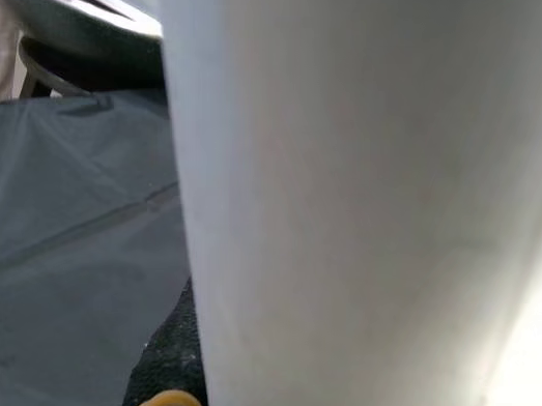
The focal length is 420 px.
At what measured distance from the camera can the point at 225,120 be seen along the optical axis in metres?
0.049

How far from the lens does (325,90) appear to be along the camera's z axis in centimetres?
4.2

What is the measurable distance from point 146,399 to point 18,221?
302mm

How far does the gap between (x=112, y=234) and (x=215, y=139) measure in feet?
1.032

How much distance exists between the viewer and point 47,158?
38.1 centimetres

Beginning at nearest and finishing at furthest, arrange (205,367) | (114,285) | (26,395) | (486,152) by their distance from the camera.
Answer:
(486,152) < (205,367) < (26,395) < (114,285)

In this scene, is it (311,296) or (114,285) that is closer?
(311,296)

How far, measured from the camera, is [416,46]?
39mm

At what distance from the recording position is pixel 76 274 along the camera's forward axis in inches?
11.58

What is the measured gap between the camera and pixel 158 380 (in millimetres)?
62

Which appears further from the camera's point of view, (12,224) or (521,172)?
(12,224)

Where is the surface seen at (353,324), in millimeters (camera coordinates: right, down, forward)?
(10, 15, 52)

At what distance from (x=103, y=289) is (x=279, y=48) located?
11.34 inches

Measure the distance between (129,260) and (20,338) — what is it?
0.312 feet

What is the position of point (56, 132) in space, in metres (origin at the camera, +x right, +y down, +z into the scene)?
(-0.212, -0.070, 0.420)

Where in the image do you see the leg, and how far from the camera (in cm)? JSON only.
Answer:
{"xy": [363, 222], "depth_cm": 4.6}

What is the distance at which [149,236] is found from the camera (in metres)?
0.355

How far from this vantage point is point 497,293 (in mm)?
48
